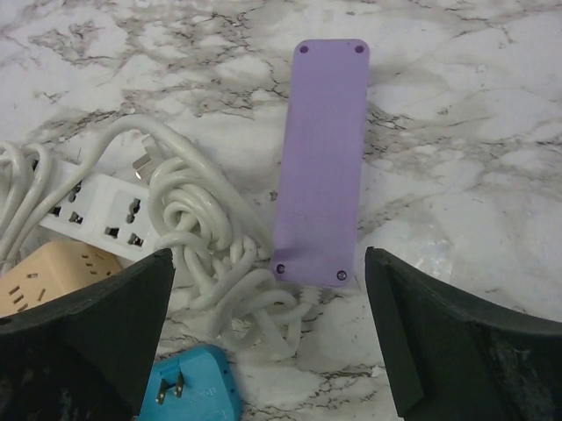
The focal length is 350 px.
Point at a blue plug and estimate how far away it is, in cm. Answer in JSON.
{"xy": [198, 390], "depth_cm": 21.6}
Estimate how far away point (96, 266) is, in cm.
22.1
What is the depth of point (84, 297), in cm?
9.7
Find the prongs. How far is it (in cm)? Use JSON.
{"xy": [179, 385], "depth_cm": 21.6}
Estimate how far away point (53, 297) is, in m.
0.199
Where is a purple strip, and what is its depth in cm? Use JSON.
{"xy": [320, 158], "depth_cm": 21.2}
